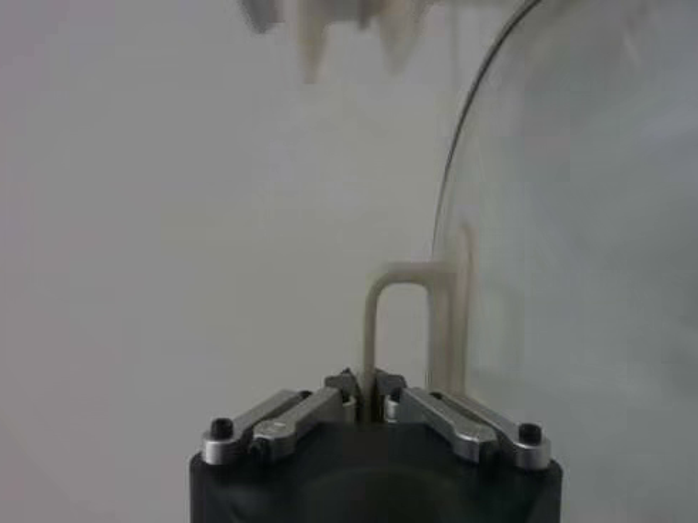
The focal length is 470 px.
**Question:** Point <111, 222> is how far from the camera (cm)?
**Answer:** Depth: 49.2 cm.

**Question:** Straight-line distance, point <87, 230> to point <113, 198> (cm)?
**Answer:** approx 4.5 cm

**Question:** Work out how far point <113, 198> is from the camera's viewpoint. Report lengths in cm.
**Answer:** Roughly 49.2 cm from the viewpoint.

